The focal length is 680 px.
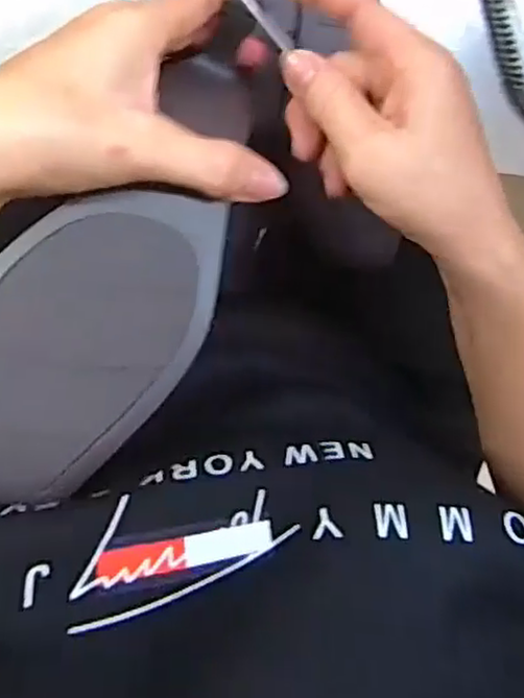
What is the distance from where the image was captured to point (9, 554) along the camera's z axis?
24.8cm

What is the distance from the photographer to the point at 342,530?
0.819 feet

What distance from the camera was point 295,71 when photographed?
277 millimetres

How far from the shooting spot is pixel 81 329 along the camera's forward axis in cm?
27.3

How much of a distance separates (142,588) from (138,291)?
10.0cm

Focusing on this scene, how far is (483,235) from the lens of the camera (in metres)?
0.271

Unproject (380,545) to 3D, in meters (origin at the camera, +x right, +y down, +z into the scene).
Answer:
(0.042, 0.061, 0.251)

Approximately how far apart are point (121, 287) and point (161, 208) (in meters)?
0.034

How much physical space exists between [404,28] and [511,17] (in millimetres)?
130

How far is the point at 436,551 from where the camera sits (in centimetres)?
25.5

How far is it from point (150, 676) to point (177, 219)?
0.146m

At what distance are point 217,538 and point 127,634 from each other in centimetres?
3.7

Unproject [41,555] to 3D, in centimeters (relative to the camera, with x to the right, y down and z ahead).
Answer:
(-6.8, 5.9, 24.7)

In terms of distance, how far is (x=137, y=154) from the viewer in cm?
24.3

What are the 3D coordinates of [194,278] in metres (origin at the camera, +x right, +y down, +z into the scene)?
(-0.025, -0.030, 0.271)

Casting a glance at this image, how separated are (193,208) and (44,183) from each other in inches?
2.23

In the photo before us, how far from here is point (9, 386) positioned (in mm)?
270

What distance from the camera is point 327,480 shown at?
26.3 cm
